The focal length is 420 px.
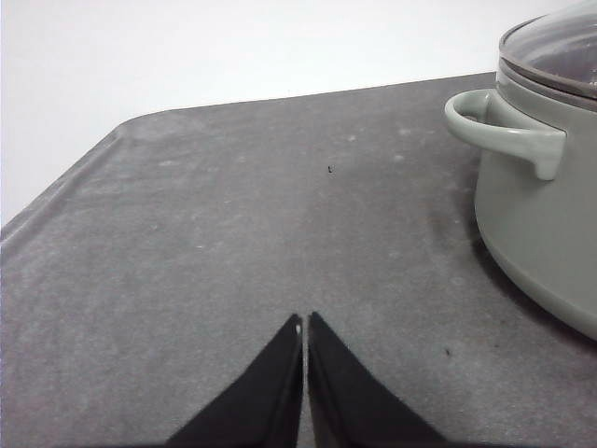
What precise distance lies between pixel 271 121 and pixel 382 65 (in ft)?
0.705

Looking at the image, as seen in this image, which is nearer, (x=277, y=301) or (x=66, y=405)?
(x=66, y=405)

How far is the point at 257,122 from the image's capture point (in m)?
0.649

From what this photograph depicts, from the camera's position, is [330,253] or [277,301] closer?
[277,301]

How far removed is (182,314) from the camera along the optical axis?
1.012 ft

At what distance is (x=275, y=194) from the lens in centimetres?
44.4

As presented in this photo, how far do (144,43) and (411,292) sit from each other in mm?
623

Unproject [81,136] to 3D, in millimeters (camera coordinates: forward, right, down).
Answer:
(775, -416, -157)

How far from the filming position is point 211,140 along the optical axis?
1.982ft

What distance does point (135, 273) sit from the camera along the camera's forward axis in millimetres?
358

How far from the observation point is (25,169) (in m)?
0.790

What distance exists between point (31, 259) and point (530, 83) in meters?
0.424

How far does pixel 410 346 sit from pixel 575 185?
0.127 meters

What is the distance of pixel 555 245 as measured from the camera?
0.720 feet

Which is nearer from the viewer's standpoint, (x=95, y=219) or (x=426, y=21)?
(x=95, y=219)

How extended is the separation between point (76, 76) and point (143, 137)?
0.619 ft

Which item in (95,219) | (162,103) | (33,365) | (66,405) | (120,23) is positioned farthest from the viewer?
(162,103)

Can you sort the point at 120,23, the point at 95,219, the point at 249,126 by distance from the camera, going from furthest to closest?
the point at 120,23 > the point at 249,126 > the point at 95,219

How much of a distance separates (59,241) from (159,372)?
0.738ft

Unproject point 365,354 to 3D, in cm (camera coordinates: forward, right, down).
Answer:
(25.9, 3.3, 8.0)

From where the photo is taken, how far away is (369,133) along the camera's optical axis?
548mm

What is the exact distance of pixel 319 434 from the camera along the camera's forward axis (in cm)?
9.9

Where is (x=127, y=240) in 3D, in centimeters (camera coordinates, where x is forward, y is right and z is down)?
(40.3, -17.3, 1.6)
